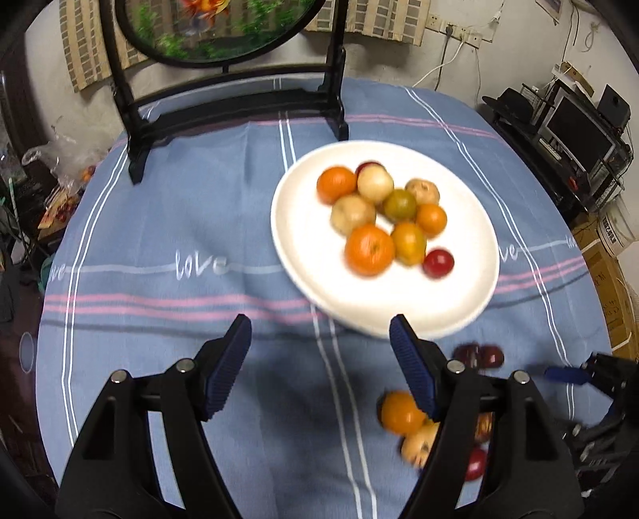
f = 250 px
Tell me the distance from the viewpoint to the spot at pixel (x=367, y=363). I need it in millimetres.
193
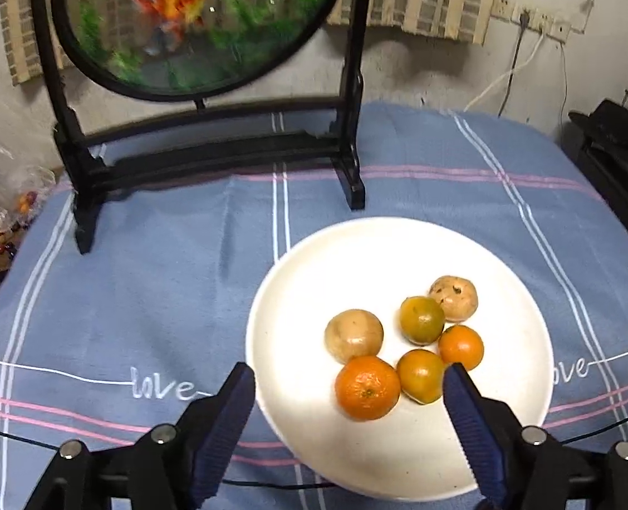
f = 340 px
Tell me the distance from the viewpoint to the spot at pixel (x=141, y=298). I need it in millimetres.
301
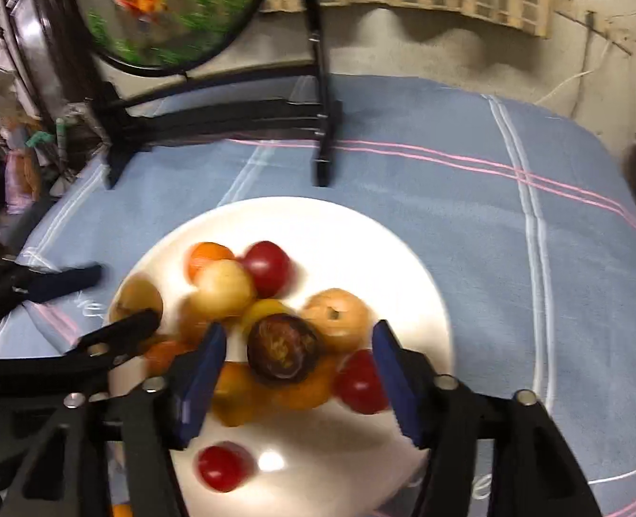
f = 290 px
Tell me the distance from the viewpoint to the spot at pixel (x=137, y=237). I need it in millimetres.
283
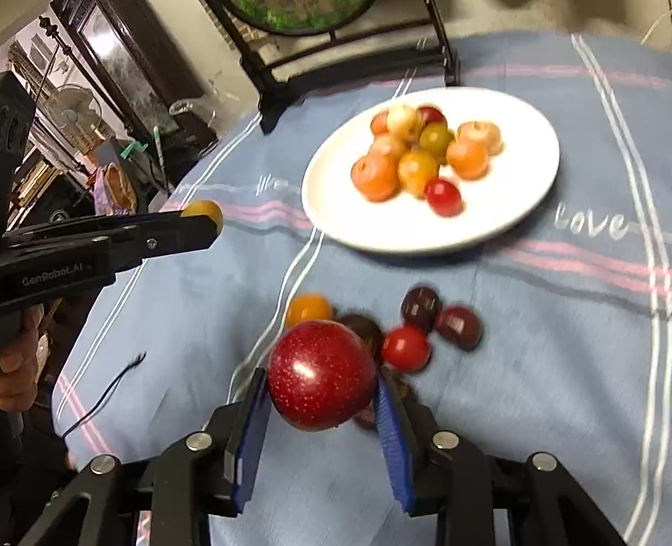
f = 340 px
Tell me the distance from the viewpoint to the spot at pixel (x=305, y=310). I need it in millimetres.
248
